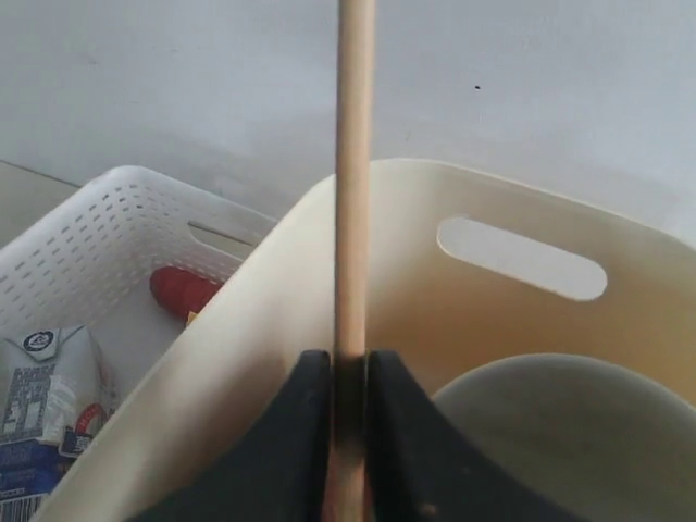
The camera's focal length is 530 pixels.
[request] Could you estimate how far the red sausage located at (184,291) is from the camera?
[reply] 13.3 inches
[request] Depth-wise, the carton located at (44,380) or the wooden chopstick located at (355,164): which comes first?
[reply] The wooden chopstick
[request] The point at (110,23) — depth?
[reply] 12.2 inches
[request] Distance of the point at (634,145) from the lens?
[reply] 9.3 inches
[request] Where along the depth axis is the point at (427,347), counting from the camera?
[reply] 12.5 inches
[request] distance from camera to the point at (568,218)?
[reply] 9.0 inches
